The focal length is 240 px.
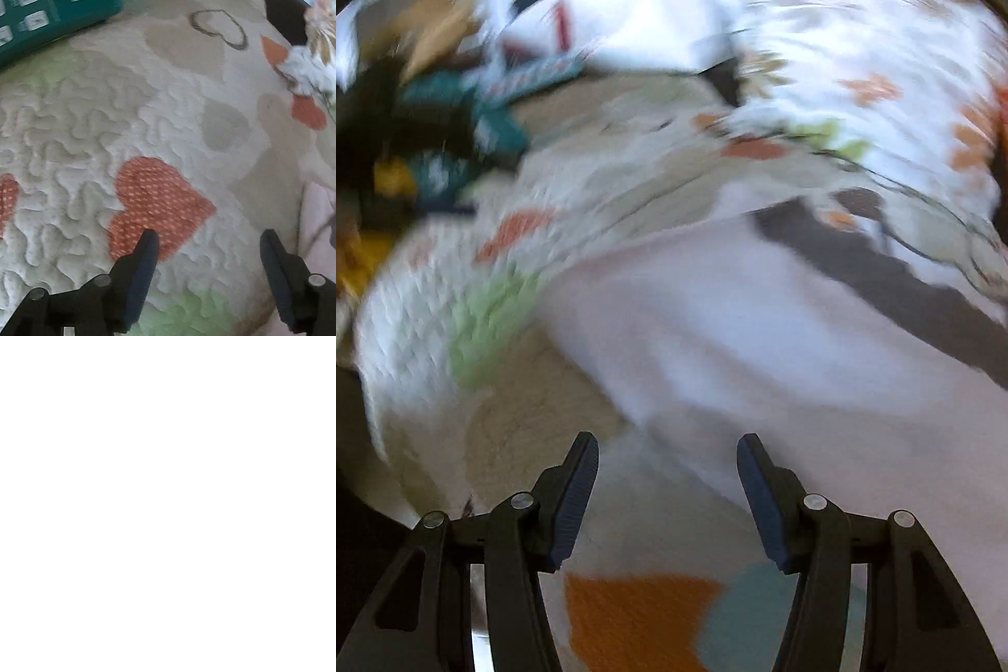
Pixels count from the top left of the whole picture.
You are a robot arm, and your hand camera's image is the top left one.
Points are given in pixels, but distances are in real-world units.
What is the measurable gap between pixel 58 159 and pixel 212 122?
6.44 inches

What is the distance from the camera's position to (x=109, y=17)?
0.24m

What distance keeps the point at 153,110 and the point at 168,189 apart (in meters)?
0.08

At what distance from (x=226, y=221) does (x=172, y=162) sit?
7.5 cm

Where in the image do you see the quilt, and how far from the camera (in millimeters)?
(78, 145), 190 millimeters

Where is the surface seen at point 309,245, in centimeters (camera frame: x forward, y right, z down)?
(24.5, 17.3, 9.8)

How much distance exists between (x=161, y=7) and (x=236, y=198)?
0.990 ft

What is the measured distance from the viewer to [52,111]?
0.19 meters

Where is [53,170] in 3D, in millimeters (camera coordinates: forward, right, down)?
(174, -93, 2)

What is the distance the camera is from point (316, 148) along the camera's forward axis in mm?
319

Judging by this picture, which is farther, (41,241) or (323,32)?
(323,32)

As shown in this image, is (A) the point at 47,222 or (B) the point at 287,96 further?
(B) the point at 287,96

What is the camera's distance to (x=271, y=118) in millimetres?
301

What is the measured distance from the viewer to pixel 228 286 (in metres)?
0.19

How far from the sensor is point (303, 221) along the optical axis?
0.26m

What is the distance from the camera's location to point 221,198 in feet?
0.73

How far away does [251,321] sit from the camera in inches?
7.08

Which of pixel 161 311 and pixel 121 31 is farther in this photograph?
pixel 121 31
